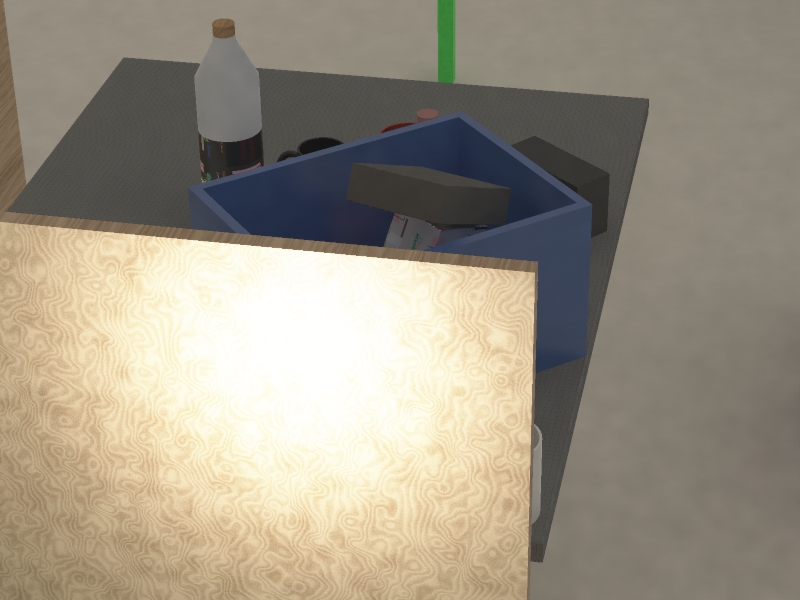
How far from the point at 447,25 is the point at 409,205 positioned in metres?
2.360

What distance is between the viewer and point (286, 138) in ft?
10.227

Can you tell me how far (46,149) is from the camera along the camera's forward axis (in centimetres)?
455.7

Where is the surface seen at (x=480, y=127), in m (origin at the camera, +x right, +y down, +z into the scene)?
(0.105, -0.225, 2.656)

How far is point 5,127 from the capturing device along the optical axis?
4090 mm

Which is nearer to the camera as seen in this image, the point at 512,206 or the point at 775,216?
the point at 512,206

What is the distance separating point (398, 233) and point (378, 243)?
0.148 metres

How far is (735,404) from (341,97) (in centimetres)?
96.8

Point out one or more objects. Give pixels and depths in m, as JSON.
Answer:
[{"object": "bottle", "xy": [228, 107], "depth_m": 2.745}]

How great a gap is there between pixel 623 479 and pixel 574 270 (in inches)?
41.19

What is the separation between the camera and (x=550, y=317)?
2528mm

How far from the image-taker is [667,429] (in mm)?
3609

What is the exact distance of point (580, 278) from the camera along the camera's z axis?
252.4cm

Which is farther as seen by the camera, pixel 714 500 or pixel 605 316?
pixel 605 316

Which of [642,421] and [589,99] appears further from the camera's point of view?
[642,421]

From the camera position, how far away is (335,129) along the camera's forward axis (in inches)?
123.65

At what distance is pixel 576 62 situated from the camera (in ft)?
16.092

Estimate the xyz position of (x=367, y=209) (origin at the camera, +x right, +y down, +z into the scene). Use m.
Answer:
(-0.043, -0.119, 2.674)
